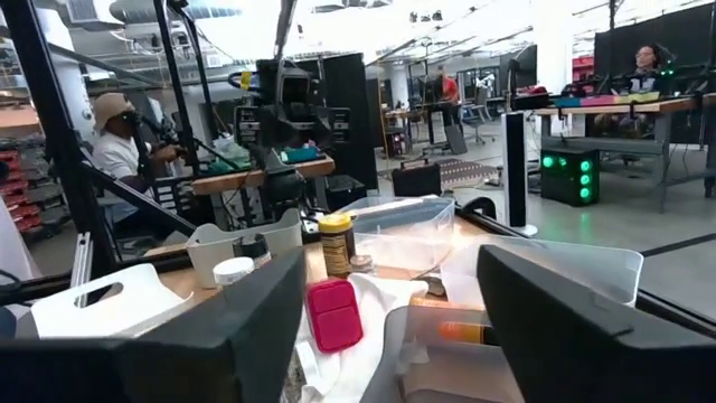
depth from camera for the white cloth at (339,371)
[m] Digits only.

0.335

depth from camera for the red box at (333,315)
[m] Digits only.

0.359

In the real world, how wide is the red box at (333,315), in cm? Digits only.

4.8

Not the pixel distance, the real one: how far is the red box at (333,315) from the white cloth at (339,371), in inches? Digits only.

2.0

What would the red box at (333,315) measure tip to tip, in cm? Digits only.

6.8

